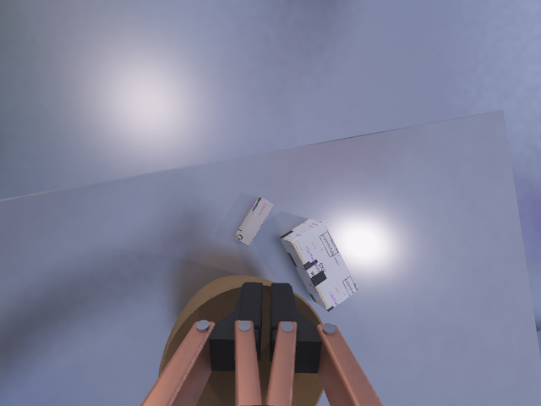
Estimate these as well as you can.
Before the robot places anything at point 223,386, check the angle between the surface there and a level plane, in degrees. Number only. 76
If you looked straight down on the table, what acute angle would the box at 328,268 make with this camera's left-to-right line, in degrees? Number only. 61
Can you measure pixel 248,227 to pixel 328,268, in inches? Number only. 4.2
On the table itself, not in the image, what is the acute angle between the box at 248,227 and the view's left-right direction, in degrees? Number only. 57
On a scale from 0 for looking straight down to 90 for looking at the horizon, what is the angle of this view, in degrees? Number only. 17
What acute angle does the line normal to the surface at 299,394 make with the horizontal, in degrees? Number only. 7
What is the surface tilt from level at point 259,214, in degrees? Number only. 1
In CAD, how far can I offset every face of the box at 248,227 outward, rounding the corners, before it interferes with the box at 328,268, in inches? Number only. 1.4
